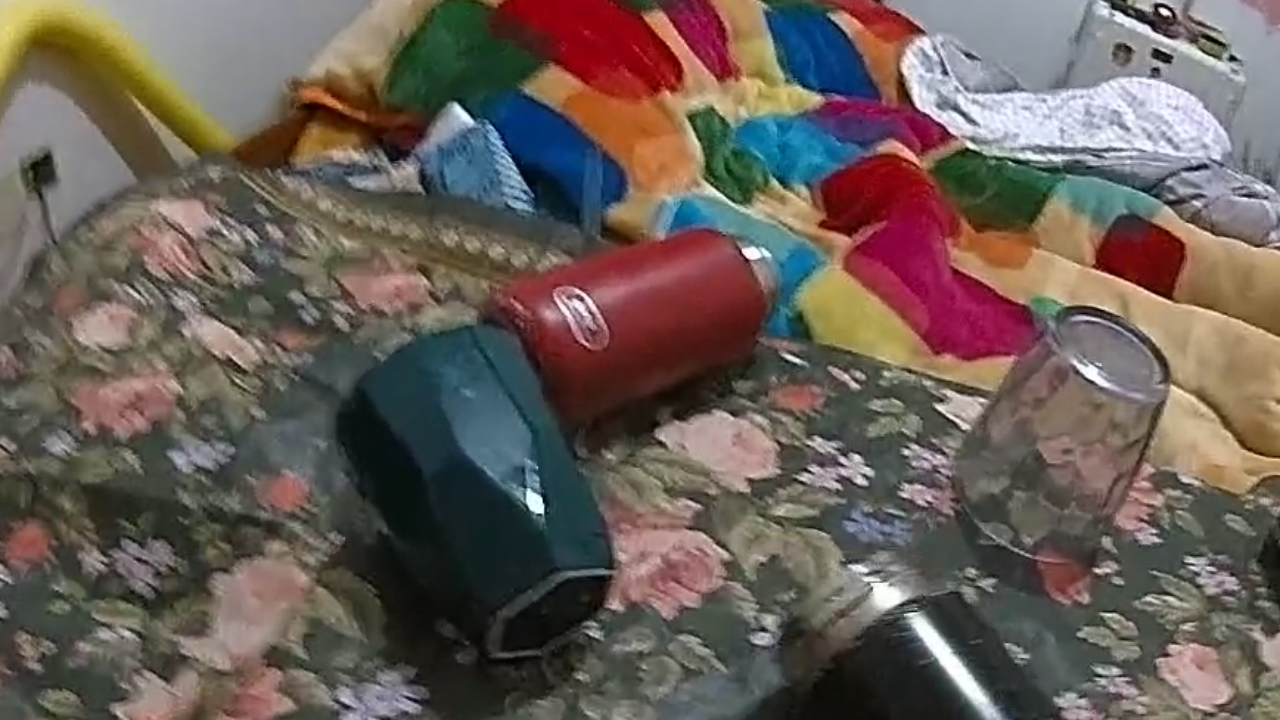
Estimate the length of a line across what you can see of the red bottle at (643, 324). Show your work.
True span ≈ 5.9 cm
Endpoints: (612, 249), (670, 388)
Span in pixels = sqrt((670 - 612)^2 + (388 - 249)^2) = 151 px
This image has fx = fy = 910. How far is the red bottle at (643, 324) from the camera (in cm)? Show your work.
Distance = focal length * true span / span in pixels = 910 * 5.9 / 151 = 35.6 cm
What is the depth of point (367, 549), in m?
0.30
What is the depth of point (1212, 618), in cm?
33.3
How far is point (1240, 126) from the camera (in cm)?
173.6
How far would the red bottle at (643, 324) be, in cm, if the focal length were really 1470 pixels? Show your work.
Distance = focal length * true span / span in pixels = 1470 * 5.9 / 151 = 57.4 cm
